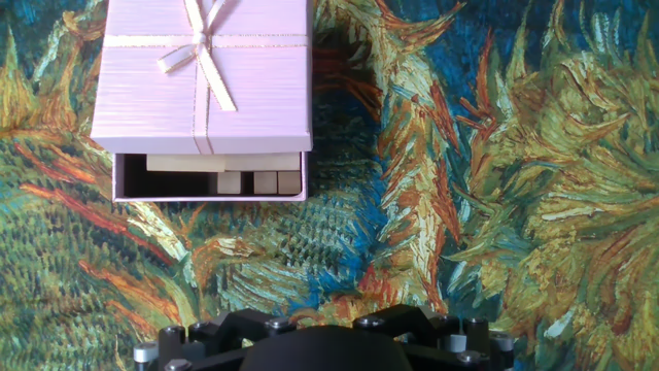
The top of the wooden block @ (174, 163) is 7 centimeters above the table.
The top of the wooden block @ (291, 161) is 6 centimeters above the table.
